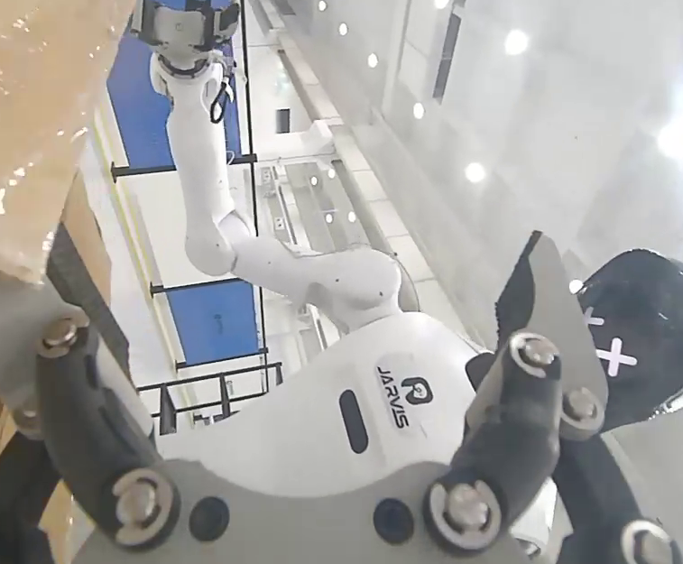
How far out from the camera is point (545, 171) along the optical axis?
16.994ft

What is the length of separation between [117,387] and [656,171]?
17.981 ft

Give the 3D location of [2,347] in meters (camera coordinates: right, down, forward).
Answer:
(-0.065, 0.013, 0.078)

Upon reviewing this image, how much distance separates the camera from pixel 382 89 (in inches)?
257.26

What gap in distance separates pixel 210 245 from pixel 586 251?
550.6 cm

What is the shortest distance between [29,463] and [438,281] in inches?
282.89

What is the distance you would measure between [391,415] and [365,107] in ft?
23.786

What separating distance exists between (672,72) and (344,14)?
4645 millimetres

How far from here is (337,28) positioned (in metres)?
6.700

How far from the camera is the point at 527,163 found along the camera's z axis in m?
5.314

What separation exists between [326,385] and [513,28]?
5.355 metres

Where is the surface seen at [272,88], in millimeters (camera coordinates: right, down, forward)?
(-1104, -3125, 6613)

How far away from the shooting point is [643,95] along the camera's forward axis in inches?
161.65

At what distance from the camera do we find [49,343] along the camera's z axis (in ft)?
0.257

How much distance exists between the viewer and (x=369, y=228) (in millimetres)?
7365

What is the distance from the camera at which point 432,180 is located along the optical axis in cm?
644.9

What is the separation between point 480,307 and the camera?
256.67 inches

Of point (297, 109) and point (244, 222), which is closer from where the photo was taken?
point (244, 222)

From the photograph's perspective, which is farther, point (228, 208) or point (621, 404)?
point (228, 208)

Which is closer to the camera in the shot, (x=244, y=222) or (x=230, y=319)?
(x=244, y=222)

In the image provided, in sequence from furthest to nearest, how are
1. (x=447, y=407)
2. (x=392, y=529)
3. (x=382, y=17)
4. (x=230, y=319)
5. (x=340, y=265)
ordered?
(x=382, y=17), (x=230, y=319), (x=340, y=265), (x=447, y=407), (x=392, y=529)

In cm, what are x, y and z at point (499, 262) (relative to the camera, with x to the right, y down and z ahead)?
(216.2, -28.0, 610.9)

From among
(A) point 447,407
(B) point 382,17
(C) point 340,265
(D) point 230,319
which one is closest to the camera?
(A) point 447,407
